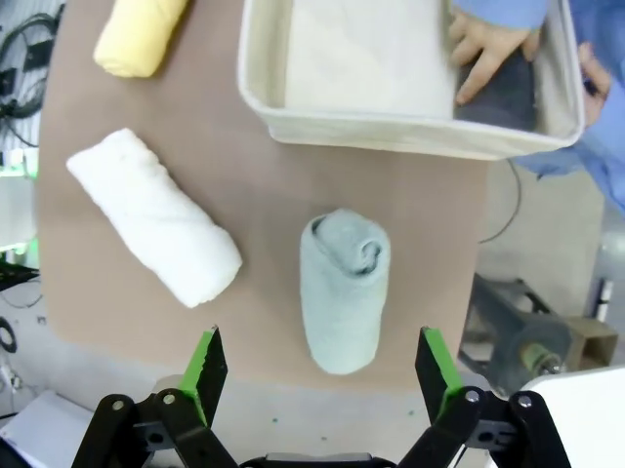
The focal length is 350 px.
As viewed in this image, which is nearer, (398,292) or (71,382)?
(398,292)

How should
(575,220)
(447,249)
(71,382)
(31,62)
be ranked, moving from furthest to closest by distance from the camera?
(71,382)
(575,220)
(31,62)
(447,249)

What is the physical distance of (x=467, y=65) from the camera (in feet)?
1.14

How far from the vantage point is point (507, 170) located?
1242 mm

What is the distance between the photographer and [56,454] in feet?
3.70

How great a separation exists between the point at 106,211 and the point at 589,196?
1.73m

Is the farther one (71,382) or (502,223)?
(71,382)

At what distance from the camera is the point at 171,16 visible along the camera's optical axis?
31.5 centimetres

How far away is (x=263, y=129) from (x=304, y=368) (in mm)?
290

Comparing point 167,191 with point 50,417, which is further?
point 50,417

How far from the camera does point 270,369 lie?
425 mm

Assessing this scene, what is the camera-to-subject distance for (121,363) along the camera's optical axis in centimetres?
144.0

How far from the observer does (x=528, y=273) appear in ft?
4.30

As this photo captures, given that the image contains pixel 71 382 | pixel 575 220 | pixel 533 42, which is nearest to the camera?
pixel 533 42

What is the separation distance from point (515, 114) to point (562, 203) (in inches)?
51.37

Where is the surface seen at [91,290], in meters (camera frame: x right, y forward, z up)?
(-0.307, 0.420, -0.066)

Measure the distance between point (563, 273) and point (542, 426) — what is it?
5.348 feet

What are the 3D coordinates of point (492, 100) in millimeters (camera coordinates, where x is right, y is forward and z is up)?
(172, 291, 136)

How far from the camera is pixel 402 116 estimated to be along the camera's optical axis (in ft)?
0.76

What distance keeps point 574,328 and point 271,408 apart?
1389 millimetres

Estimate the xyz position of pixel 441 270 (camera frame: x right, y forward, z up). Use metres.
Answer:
(0.151, 0.396, -0.033)

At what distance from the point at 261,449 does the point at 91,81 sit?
1.65m

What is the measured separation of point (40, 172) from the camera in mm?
394
